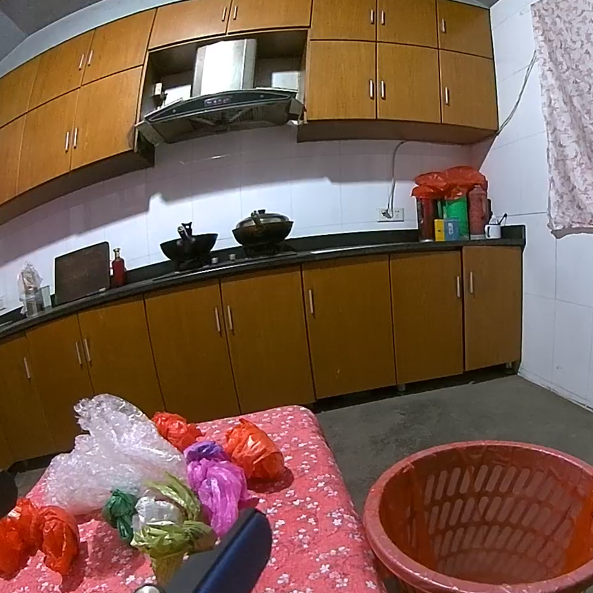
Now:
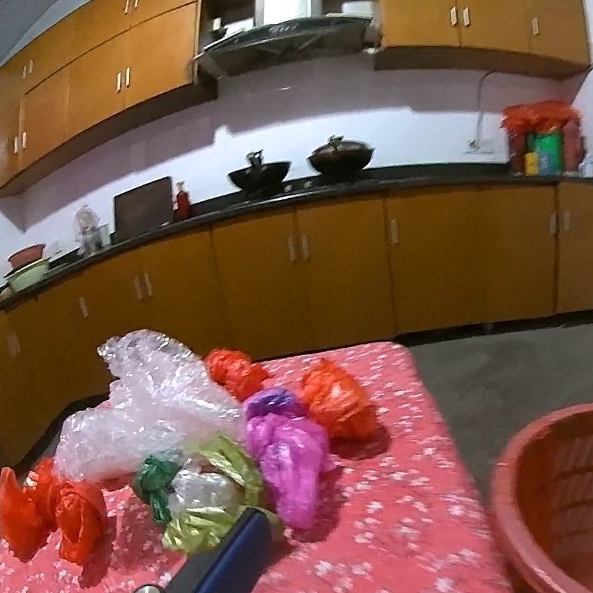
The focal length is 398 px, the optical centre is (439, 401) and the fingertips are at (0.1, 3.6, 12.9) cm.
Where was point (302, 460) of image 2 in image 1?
[227, 489]
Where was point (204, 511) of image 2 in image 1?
[160, 524]
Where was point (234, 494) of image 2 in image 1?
[180, 514]
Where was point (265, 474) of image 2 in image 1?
[201, 500]
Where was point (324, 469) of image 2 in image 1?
[243, 498]
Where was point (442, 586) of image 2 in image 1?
[324, 570]
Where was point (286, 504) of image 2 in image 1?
[217, 520]
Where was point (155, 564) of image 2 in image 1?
[121, 571]
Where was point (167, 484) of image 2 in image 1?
[130, 510]
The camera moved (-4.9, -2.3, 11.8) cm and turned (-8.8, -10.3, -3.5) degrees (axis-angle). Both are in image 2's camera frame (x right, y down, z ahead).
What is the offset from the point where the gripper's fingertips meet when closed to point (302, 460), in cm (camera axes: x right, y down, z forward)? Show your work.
In image 1: (227, 489)
Lens distortion: too large to triangulate
Depth ~ 27.0 cm
Right of the camera ~ -9.8 cm
Down from the camera ~ 4.2 cm
From the fingertips = (right, down, depth) - fingertips = (-9.8, 4.2, 27.0) - (0.1, 3.6, 12.9) = (-9.9, 0.6, 14.1) cm
Between the fingers? no
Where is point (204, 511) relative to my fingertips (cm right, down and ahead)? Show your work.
In image 1: (160, 524)
Lens distortion: too large to triangulate
Depth ~ 22.1 cm
Right of the camera ~ -15.4 cm
Down from the camera ~ 7.2 cm
From the fingertips = (right, down, depth) - fingertips = (-15.4, 7.2, 22.1) - (0.1, 3.6, 12.9) = (-15.5, 3.6, 9.2) cm
Between the fingers? no
